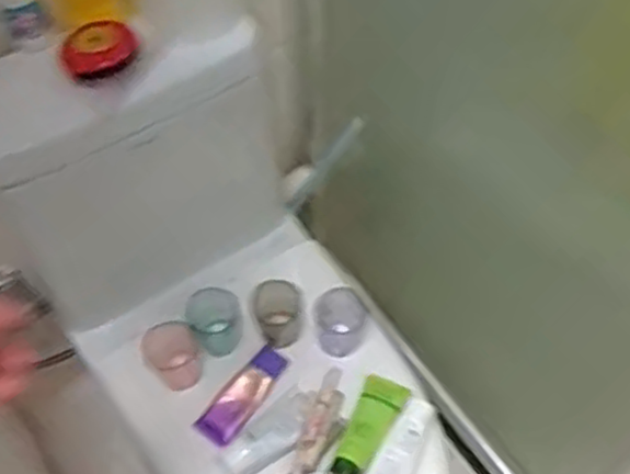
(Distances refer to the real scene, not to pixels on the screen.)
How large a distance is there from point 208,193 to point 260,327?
449 mm

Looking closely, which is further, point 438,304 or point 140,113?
point 438,304

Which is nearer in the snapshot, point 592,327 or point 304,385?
point 304,385

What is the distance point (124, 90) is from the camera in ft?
2.838

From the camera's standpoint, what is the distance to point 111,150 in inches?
34.92

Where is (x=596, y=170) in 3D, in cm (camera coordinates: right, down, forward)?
(53.6, -12.6, 149.1)

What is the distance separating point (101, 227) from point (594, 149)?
0.908 metres

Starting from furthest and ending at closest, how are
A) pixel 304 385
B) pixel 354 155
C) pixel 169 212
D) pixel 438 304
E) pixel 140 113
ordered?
pixel 438 304, pixel 354 155, pixel 169 212, pixel 304 385, pixel 140 113

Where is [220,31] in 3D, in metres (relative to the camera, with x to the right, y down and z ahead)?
(-0.102, -0.223, 0.867)

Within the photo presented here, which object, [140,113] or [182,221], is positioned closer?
[140,113]

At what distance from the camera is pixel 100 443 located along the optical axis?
1.275 metres

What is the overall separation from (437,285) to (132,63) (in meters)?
0.997

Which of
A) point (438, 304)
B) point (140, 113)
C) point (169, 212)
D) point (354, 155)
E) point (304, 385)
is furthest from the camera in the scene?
point (438, 304)

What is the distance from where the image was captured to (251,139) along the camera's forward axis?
1349mm

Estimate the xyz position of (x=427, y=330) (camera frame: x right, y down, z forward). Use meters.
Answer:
(0.245, 0.203, 1.704)

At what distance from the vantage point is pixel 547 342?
164.4 cm

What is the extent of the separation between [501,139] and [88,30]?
890 mm

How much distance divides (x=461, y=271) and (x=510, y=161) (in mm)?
262

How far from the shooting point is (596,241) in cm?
154.8

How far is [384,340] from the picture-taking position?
101.1 cm

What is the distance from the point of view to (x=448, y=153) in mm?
1522

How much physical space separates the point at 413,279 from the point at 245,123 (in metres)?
0.573

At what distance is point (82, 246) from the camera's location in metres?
1.325
